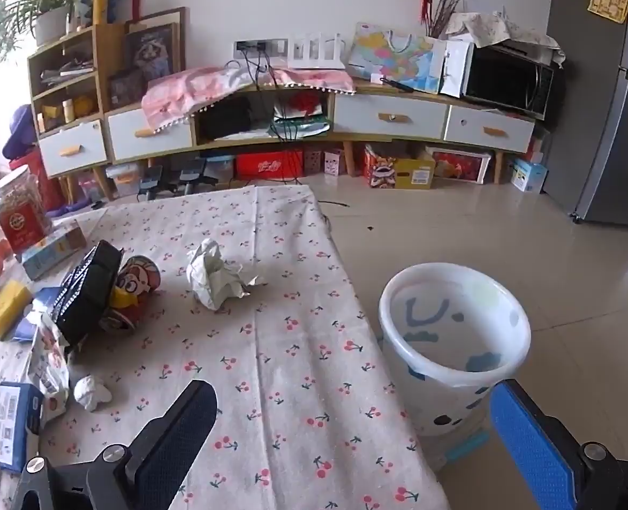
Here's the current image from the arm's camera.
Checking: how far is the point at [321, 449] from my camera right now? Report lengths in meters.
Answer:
about 0.230 m
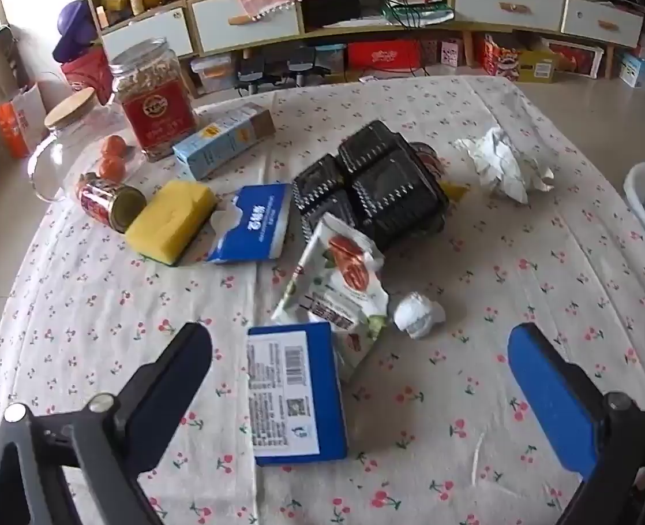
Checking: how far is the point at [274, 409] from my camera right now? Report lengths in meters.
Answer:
about 0.204 m
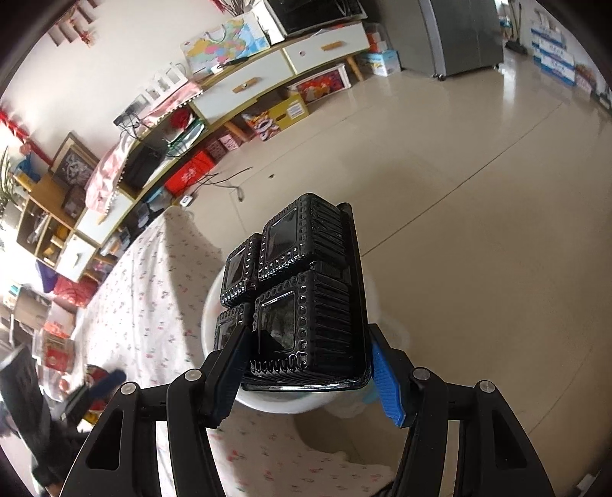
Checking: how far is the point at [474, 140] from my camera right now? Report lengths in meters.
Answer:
about 0.576 m
